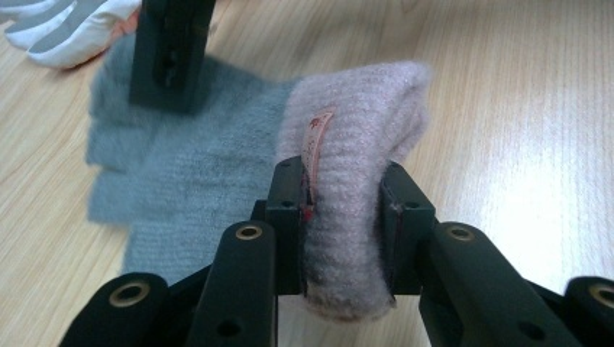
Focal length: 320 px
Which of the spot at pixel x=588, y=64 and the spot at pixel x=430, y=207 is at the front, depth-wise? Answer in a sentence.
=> It looks like the spot at pixel x=430, y=207 is nearer.
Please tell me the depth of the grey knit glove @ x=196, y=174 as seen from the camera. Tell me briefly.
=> Around 13.5 cm.
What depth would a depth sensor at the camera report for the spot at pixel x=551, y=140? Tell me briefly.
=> Depth: 13.4 cm.
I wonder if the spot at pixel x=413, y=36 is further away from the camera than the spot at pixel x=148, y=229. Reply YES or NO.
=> YES
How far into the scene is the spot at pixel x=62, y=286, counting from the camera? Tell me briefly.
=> 16.0 cm from the camera.
